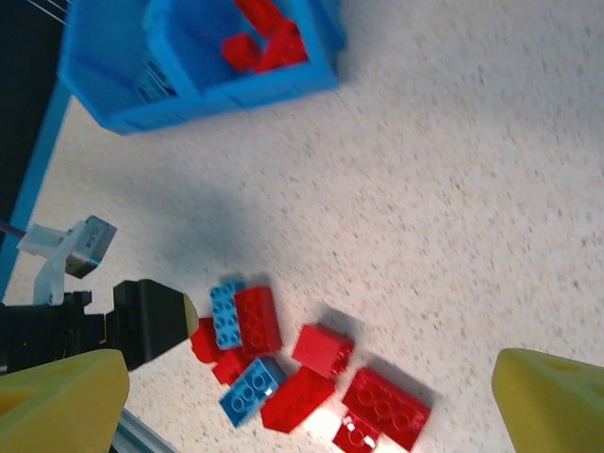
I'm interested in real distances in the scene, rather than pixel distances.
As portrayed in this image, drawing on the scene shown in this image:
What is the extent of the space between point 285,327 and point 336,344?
0.240ft

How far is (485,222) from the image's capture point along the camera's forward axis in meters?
0.298

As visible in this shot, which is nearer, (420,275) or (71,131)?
(420,275)

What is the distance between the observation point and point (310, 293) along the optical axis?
1.169ft

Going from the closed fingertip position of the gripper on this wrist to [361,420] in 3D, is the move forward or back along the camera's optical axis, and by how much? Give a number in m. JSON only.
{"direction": "forward", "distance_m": 0.200}

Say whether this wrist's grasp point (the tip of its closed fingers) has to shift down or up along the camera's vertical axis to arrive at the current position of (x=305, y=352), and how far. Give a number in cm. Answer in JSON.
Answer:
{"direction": "down", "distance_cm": 7.0}

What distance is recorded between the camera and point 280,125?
0.403m

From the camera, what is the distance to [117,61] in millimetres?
465

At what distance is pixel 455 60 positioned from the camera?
33.0cm

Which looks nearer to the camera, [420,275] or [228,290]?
[420,275]

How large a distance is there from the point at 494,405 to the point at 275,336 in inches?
7.46

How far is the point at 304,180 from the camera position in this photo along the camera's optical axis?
0.379 m

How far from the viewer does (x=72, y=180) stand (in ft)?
1.833

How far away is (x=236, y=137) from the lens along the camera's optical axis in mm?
429

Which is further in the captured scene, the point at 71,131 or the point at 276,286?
the point at 71,131

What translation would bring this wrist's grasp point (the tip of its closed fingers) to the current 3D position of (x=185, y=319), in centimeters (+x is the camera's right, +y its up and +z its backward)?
(-9.3, -3.5, -19.4)

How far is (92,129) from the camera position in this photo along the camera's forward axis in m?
0.557

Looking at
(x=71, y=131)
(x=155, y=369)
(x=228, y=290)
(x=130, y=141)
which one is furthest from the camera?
(x=71, y=131)

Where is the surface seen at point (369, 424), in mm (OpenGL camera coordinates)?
(52, -154, -291)

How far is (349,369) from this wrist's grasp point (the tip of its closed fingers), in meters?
0.254

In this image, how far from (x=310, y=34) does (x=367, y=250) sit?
0.190 metres

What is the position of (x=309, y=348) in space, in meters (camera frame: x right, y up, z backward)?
(0.005, -0.101, -0.314)

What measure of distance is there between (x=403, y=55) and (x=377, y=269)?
20.7cm

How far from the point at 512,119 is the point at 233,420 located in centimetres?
36.4

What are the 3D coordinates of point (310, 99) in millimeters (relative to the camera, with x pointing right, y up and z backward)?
(8, 139, -391)

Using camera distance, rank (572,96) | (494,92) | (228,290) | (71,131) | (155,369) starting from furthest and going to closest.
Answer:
(71,131) > (155,369) > (228,290) > (494,92) > (572,96)

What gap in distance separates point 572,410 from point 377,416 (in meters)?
0.252
